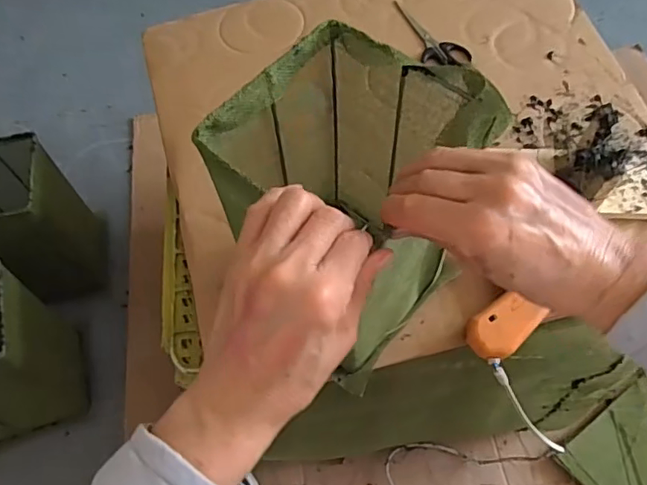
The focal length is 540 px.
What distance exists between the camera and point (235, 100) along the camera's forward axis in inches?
13.99

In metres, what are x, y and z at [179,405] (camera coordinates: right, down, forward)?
(-0.073, 0.083, 0.276)

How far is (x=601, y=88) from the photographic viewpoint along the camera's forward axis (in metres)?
0.663

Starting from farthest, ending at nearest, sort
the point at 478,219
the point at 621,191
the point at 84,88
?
the point at 84,88 > the point at 621,191 > the point at 478,219

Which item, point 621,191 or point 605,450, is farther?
point 605,450

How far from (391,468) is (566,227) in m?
0.603

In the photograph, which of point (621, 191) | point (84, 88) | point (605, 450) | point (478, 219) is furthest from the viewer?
point (84, 88)

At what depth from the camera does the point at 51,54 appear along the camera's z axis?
4.079 ft

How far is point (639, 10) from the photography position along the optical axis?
1.241 m

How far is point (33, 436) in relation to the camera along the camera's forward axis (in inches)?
31.09

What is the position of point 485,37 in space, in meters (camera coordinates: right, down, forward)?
(0.213, -0.270, 0.713)

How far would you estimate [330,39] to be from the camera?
0.394m

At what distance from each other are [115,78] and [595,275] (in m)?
1.177

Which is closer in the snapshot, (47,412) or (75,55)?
(47,412)

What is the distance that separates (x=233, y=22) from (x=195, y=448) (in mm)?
646

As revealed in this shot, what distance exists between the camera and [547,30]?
0.716 meters

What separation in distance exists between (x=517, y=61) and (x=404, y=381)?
428 millimetres

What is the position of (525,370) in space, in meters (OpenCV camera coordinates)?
(0.240, 0.153, 0.644)

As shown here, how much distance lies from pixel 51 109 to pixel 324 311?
1124 millimetres

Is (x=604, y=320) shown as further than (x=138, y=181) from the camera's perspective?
No

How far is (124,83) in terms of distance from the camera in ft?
3.962

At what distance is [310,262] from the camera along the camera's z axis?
0.261 meters
